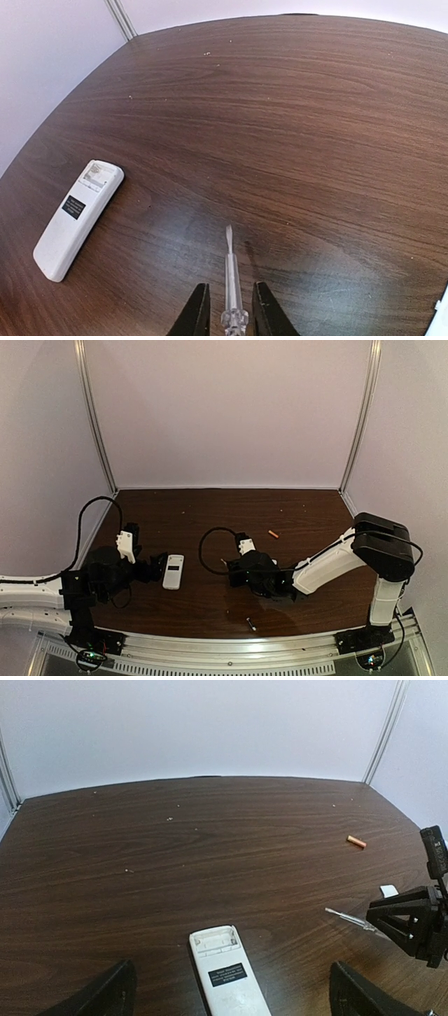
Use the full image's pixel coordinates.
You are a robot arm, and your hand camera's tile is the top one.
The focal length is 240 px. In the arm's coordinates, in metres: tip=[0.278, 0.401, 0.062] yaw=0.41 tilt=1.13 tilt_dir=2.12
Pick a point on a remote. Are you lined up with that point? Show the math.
Remote: pixel (77, 217)
Spot straight below the gripper: (255, 304)
Error right in the image ≈ -0.156 m
Error up in the image ≈ 0.068 m
Image right, in the arm's axes = (cos(yaw), sin(yaw)) = (cos(0.41), sin(0.41)) = (0.917, 0.399)
Image up, in the arm's axes = (-sin(yaw), cos(yaw)) = (-0.399, 0.917)
Move = error right * image right + error up * image up = -0.156 * (0.917, 0.399) + 0.068 * (-0.399, 0.917) = (-0.170, 0.000) m
Goal = tip + move = (0.278, 0.401) + (-0.170, 0.000) = (0.108, 0.401) m
Length of the move = sqrt((-0.170)^2 + 0.000^2) = 0.170 m
Lined up (within 0.02 m)? 0.170 >= 0.02, so no
